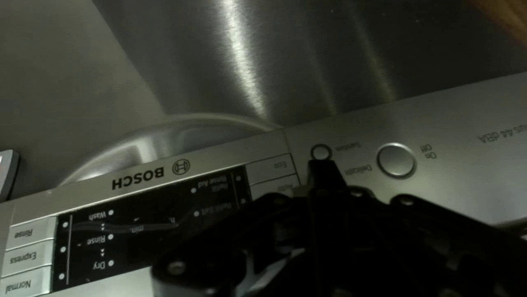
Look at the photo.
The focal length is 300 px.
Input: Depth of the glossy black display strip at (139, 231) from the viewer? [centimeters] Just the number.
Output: 17.7
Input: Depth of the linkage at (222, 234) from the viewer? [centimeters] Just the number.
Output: 9.9
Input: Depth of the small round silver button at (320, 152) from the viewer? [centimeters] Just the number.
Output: 18.7
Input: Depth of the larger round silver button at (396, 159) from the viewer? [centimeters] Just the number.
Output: 18.1
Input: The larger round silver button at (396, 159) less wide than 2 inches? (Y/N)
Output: Y
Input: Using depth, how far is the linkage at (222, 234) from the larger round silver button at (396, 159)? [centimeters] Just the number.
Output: 12.6
